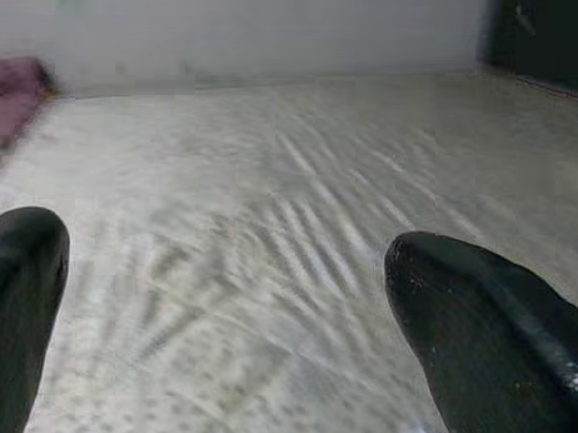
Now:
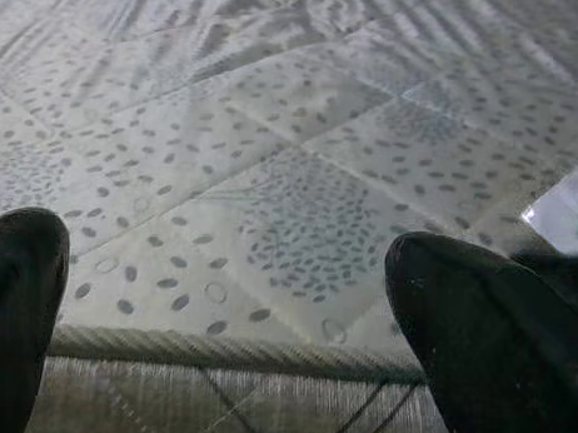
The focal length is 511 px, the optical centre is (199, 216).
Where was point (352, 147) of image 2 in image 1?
[264, 417]
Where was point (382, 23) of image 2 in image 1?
[278, 266]
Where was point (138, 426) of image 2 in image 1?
out of view
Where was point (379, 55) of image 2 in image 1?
[279, 309]
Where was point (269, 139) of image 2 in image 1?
[201, 420]
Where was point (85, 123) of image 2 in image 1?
[55, 423]
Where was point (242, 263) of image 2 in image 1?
out of view
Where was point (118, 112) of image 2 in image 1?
[80, 406]
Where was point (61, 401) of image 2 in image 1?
out of view
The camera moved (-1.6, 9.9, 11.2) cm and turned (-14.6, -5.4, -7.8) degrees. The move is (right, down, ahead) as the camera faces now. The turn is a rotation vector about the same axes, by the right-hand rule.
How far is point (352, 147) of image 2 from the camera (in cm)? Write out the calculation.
Match in image 1: (264, 417)
Lens distortion: small
Without the rotation = (264, 417) rotated by (14.6, 5.4, 7.8) degrees = (290, 289)
Disparity in y = 289 - 147 = 142 px
Pixels from centre = 289 - 216 = 73 px
Depth = (focal length · move down - pixels from centre · move ahead) / disparity = (511 · 9.9 - 73 · 11.2) / 142 = (5058.9 - 817.6) / 142 = 4241.3 / 142 = 29.9 cm
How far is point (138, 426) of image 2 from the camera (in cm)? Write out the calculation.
Match in image 1: out of view, so can't triangulate
Depth ≈ 18.6 cm
